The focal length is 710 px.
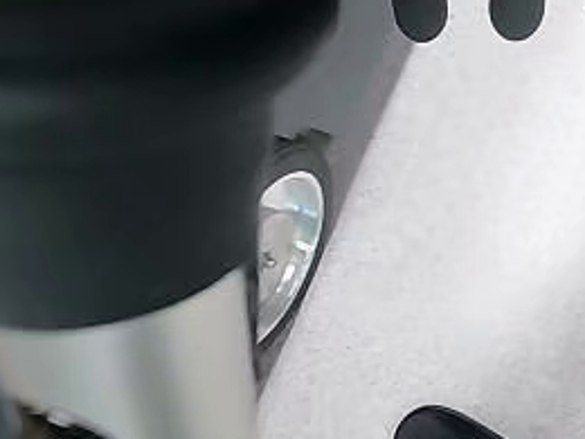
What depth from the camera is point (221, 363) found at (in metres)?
0.08

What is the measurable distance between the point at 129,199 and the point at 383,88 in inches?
22.93

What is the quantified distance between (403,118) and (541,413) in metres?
0.28

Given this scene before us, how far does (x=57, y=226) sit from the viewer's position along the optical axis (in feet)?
0.22

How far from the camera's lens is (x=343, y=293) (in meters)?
0.62

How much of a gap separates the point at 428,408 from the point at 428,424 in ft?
0.06

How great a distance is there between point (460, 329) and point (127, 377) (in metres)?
0.53

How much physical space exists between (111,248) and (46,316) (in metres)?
0.01

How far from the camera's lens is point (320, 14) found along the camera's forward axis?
6.8cm

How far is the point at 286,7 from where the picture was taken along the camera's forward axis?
0.06 m

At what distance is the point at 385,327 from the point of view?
1.961 feet

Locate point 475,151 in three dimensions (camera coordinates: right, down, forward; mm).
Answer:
(157, -58, 593)

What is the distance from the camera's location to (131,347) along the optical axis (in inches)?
2.98

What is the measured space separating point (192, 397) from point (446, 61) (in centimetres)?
57.6

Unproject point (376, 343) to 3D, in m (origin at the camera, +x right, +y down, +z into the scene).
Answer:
(0.072, 0.105, 0.599)

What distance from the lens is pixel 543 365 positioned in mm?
547

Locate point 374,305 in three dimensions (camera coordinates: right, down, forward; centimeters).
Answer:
(7.0, 7.3, 60.4)

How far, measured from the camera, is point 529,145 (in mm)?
577
